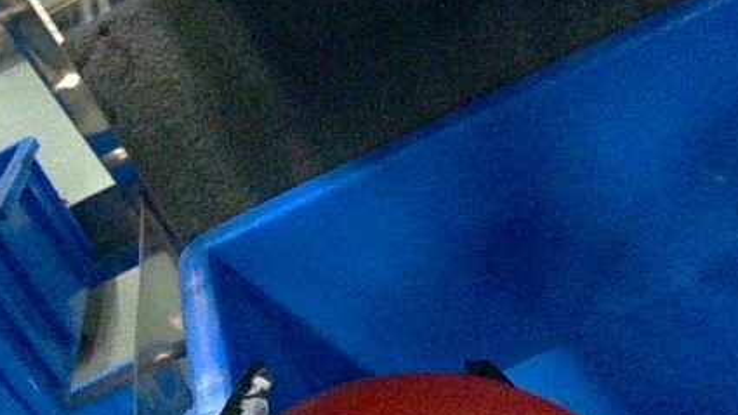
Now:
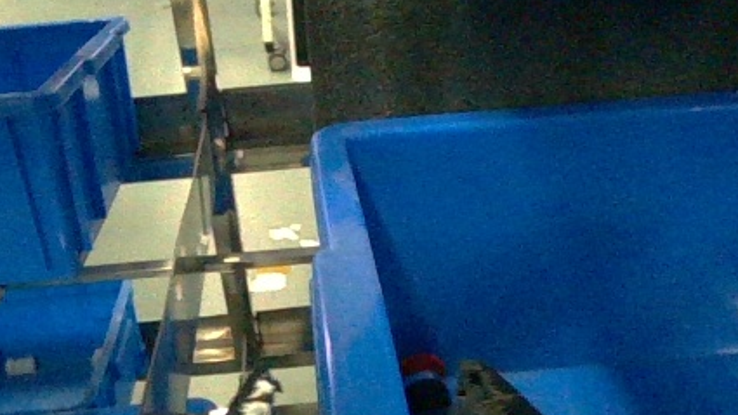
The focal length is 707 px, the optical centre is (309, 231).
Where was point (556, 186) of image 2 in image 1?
[434, 209]
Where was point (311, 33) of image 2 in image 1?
[139, 163]
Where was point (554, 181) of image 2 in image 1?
[430, 206]
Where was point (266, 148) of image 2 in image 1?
hidden
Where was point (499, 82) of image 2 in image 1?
[337, 135]
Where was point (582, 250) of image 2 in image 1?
[490, 253]
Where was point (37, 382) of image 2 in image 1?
out of view
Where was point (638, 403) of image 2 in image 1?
[603, 374]
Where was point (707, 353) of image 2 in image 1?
[659, 293]
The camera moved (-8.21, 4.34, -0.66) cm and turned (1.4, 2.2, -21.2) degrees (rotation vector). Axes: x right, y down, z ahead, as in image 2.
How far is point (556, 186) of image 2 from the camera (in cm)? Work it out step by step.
Same point in image 1: (434, 209)
Lens distortion: small
Corrected for the turn = (434, 209) rotated by (-1.4, -2.2, 21.2) degrees = (403, 267)
Shift in x = 403 - 556 = -153 px
Pixels from centre = 403 - 309 = 94 px
Depth = (focal length × move right - pixels from centre × move ahead) / shift = (707 × (-8.21) - 94 × (-0.66)) / (-153) = (-5804.47 - (-62.04)) / (-153) = -5742.43 / (-153) = 37.5 cm
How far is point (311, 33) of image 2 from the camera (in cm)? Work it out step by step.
Same point in image 1: (139, 163)
Lens distortion: small
Corrected for the turn = (139, 163) rotated by (-1.4, -2.2, 21.2) degrees = (145, 117)
Shift in x = 145 - 311 = -166 px
Pixels from centre = 145 - 309 = -164 px
Depth = (focal length × move right - pixels from centre × move ahead) / shift = (707 × (-8.21) - (-164) × (-0.66)) / (-166) = (-5804.47 - 108.24) / (-166) = -5912.71 / (-166) = 35.6 cm
